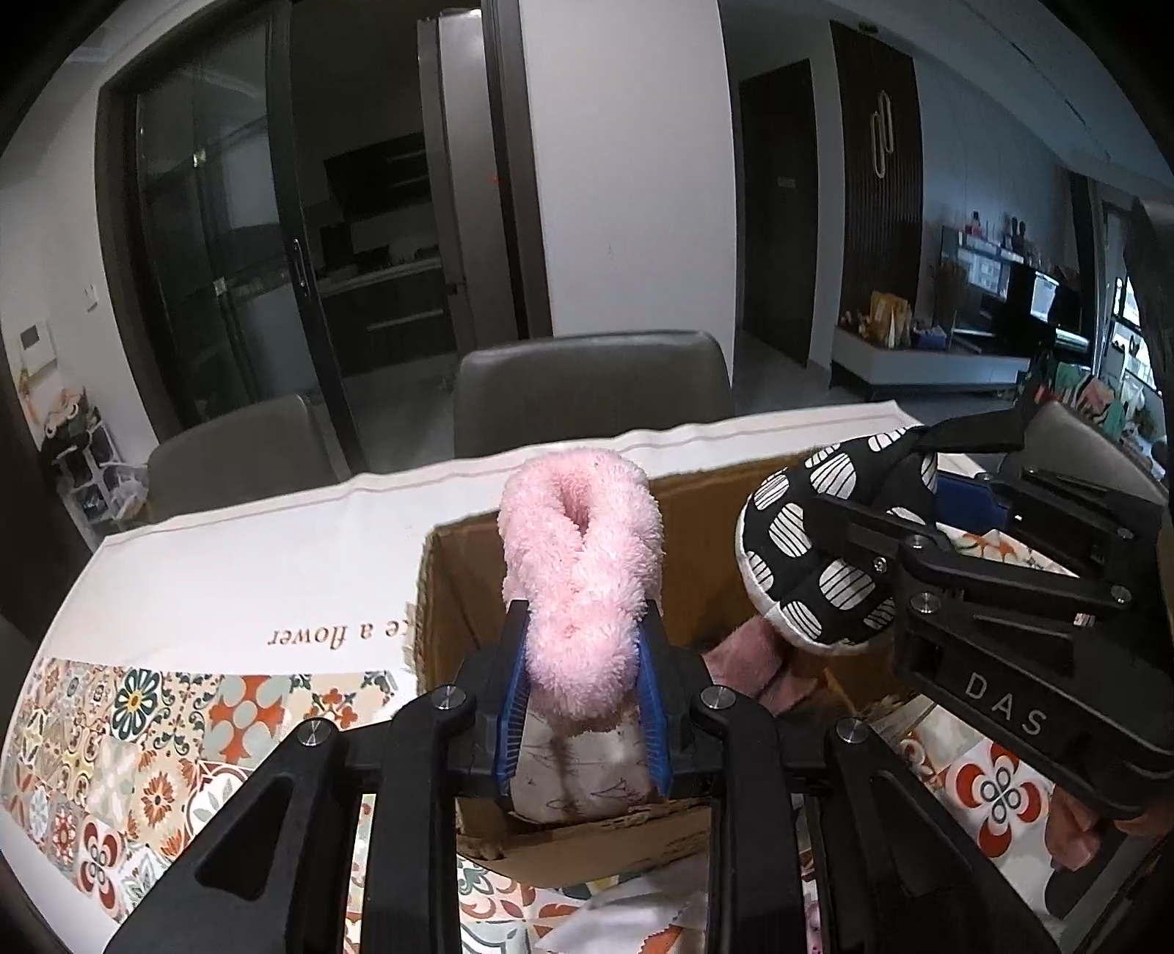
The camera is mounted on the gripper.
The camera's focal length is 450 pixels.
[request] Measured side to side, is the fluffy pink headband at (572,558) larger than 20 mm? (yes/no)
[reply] Yes.
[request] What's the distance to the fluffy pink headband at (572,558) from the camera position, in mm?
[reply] Somewhere near 114 mm.
